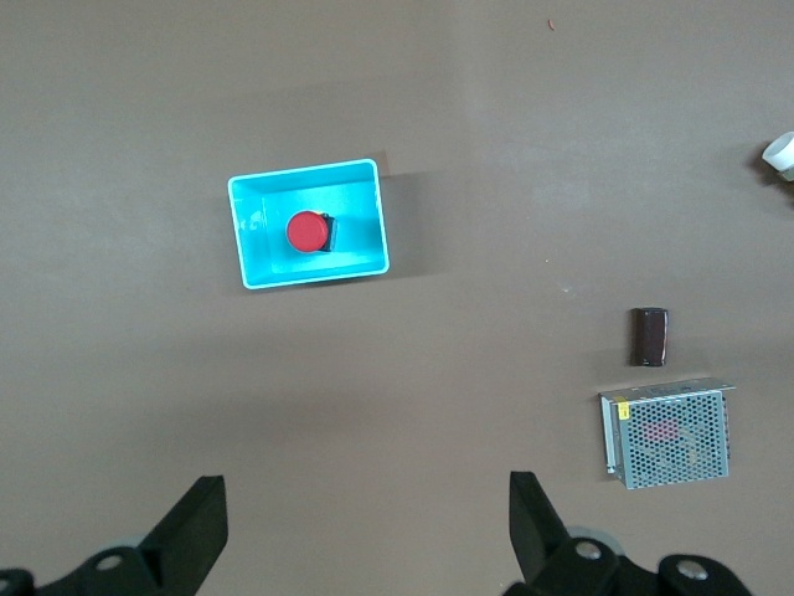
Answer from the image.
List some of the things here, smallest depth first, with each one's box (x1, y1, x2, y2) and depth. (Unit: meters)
- red round cap: [287, 211, 329, 252]; 0.451 m
- metal power supply: [599, 379, 734, 489]; 0.508 m
- blue plastic bin: [228, 159, 390, 289]; 0.522 m

